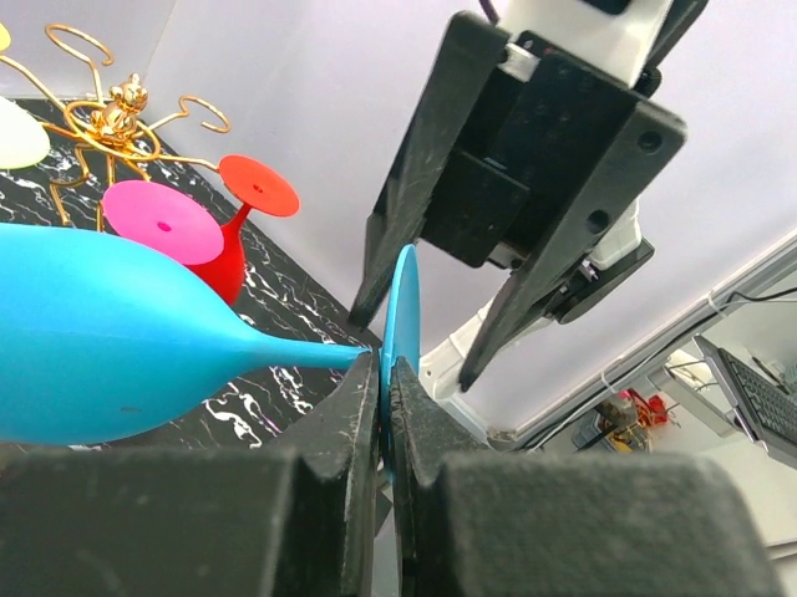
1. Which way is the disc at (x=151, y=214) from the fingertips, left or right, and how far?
left by 15.1 cm
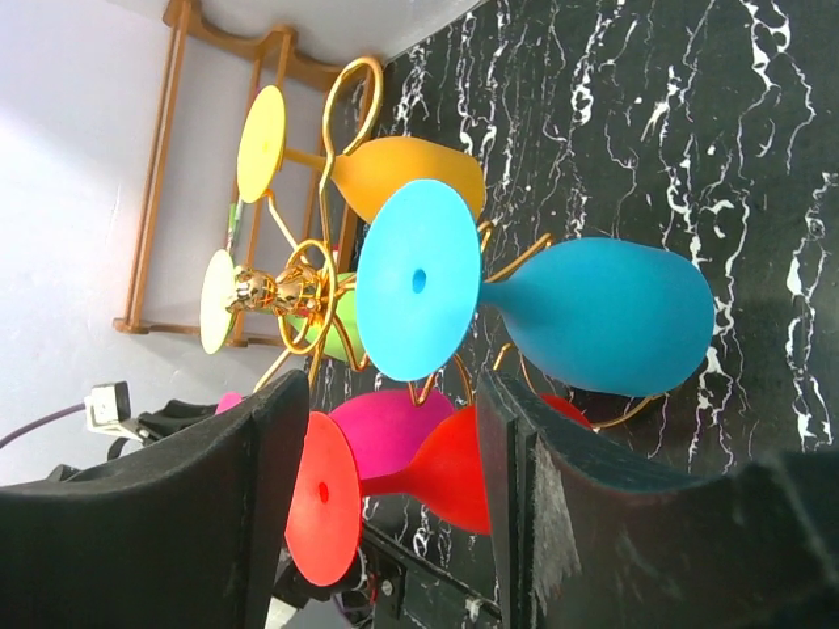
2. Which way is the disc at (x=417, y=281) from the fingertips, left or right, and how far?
right by 0.8 cm
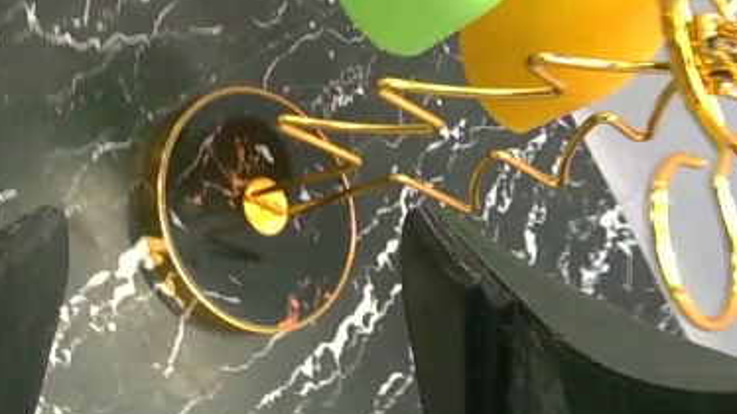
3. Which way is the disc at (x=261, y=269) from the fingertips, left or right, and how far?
right by 0.1 cm
